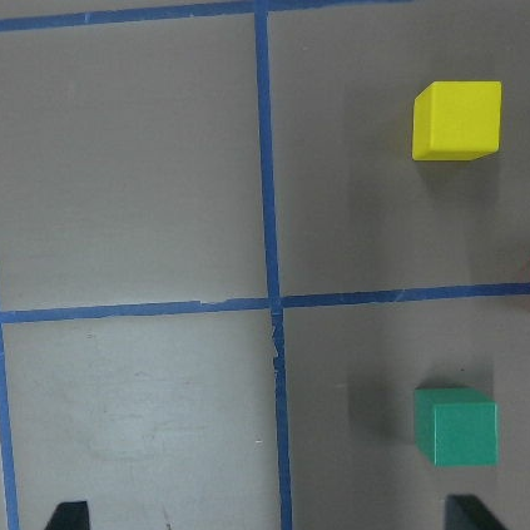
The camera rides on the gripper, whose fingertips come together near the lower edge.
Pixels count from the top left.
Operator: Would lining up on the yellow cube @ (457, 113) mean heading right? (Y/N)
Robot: Y
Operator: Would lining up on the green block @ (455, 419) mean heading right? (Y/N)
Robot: Y
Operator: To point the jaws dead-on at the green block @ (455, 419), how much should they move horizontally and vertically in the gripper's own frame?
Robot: 16.6 centimetres to the right and 6.2 centimetres down
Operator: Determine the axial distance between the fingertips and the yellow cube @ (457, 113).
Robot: 28.3 centimetres
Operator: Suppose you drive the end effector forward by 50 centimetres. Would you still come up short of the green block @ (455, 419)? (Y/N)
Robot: N
